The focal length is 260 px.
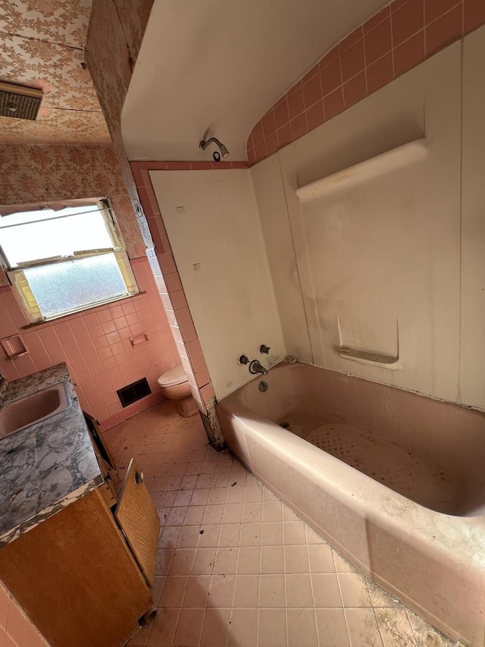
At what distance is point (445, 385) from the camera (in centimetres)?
134

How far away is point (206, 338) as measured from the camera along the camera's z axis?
1.78m

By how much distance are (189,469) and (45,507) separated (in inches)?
46.9

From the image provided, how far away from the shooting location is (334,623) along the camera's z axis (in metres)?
0.99

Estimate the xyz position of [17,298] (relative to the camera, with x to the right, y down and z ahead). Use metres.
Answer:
(-1.80, -0.20, 2.04)

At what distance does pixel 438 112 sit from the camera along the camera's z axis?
1000 mm

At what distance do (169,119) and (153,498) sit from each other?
2229 millimetres

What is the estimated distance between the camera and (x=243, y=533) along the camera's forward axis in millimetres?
1357

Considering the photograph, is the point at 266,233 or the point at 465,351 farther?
the point at 266,233

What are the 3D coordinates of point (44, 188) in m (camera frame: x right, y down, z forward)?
(-1.61, -1.10, 2.08)

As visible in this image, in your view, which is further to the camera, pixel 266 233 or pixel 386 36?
pixel 266 233

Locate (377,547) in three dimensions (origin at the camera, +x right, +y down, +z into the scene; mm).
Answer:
(513, 848, 969)

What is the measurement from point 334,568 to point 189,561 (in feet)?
2.32

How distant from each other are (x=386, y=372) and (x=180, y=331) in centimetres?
132

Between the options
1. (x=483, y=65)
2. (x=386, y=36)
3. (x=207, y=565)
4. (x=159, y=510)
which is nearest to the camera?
(x=483, y=65)

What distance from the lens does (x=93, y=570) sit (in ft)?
2.93

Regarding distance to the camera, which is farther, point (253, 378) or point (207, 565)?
point (253, 378)

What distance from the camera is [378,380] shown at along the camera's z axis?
164 cm

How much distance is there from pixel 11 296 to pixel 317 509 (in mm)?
2570

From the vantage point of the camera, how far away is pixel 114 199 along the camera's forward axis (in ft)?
7.87

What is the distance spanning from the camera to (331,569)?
1.15 metres

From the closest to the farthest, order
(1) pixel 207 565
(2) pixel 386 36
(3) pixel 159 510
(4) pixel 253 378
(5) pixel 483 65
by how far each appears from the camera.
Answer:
(5) pixel 483 65
(2) pixel 386 36
(1) pixel 207 565
(3) pixel 159 510
(4) pixel 253 378

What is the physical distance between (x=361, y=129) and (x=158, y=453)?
2.50 metres
